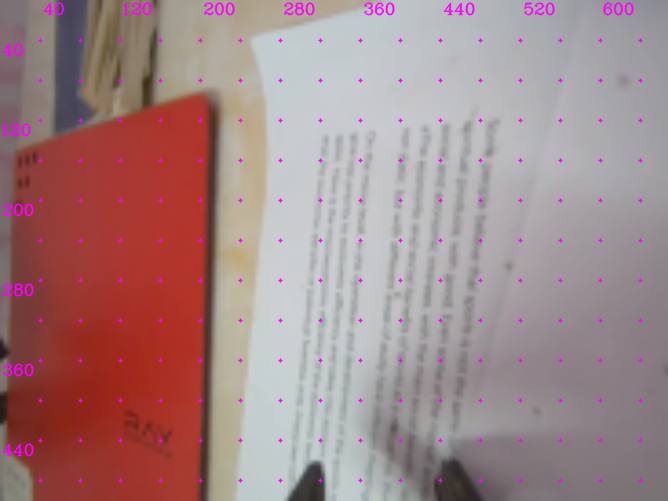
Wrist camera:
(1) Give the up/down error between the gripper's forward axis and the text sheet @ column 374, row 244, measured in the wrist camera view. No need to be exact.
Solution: Up 5 cm
